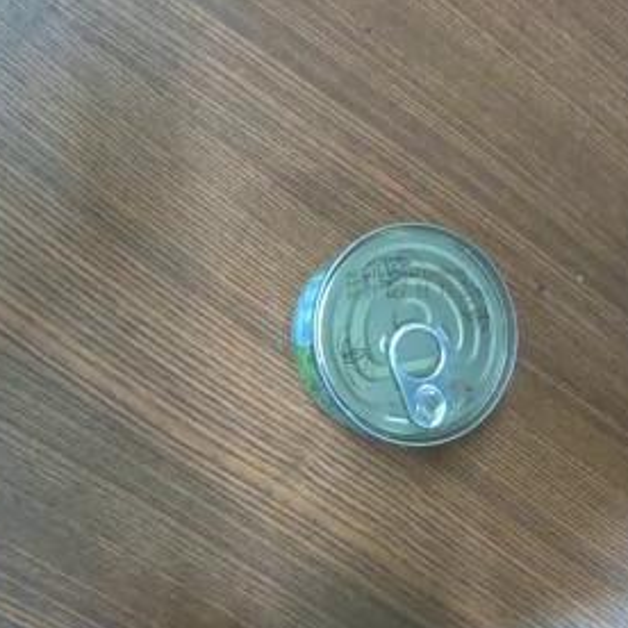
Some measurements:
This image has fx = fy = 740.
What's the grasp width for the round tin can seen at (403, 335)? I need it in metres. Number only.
0.079
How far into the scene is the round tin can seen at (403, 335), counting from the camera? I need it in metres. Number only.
0.251
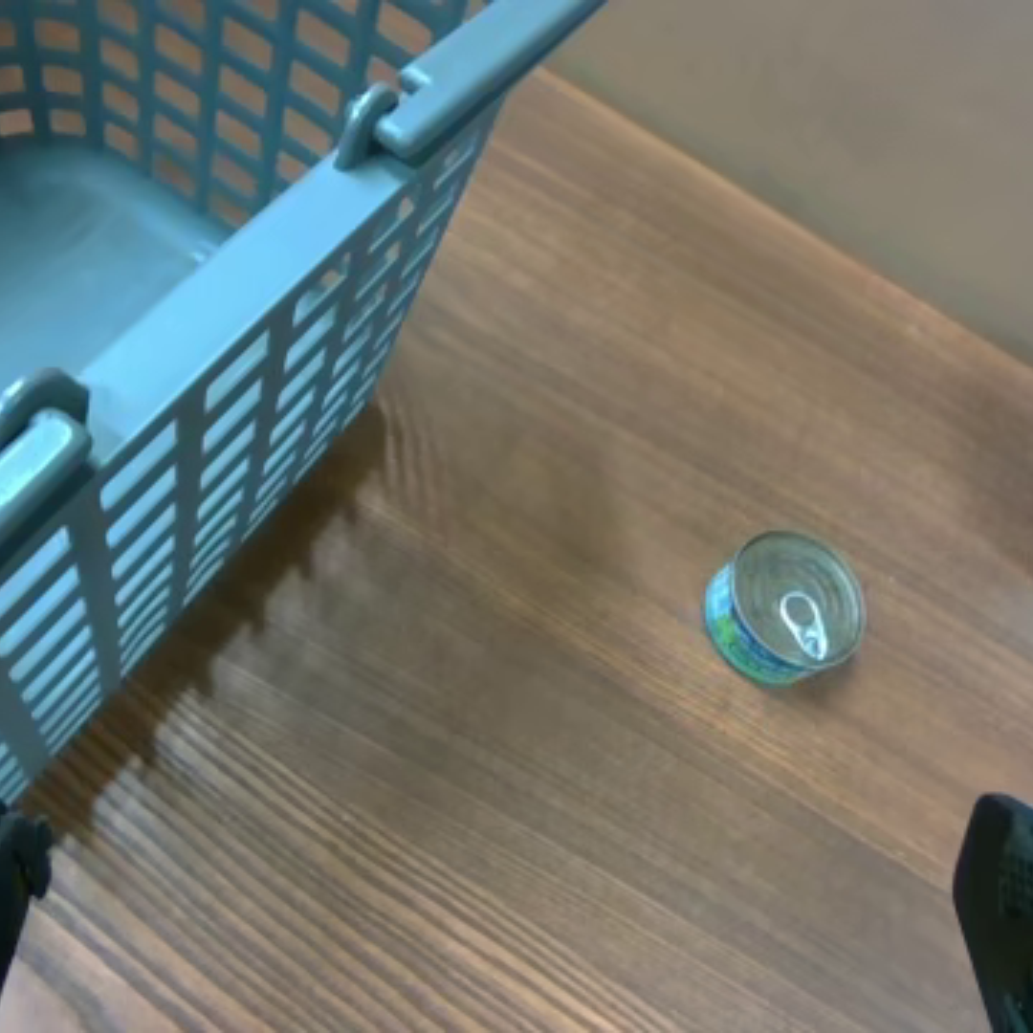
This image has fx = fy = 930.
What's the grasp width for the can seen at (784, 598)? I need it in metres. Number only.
0.083
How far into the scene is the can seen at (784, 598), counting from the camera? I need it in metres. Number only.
0.471
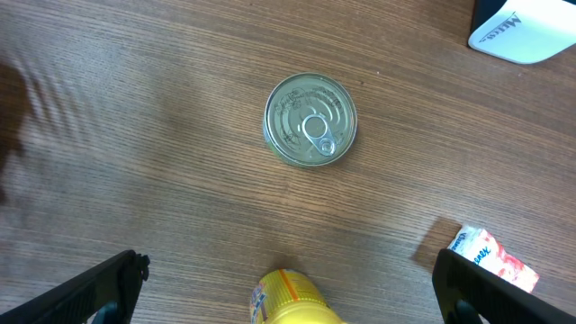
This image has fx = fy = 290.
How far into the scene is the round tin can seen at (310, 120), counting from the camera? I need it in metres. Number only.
0.234
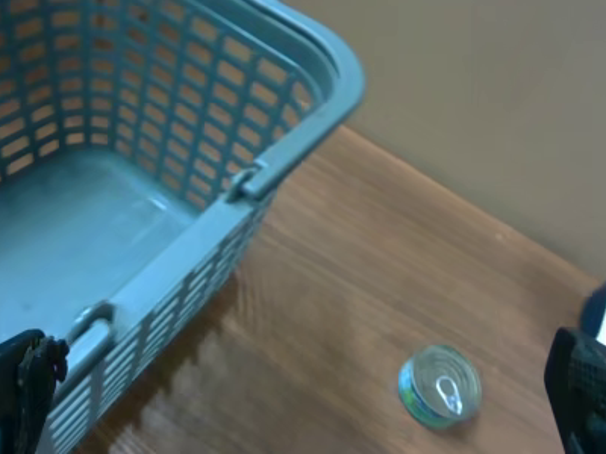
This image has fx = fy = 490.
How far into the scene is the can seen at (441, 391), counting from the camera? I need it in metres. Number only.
0.476
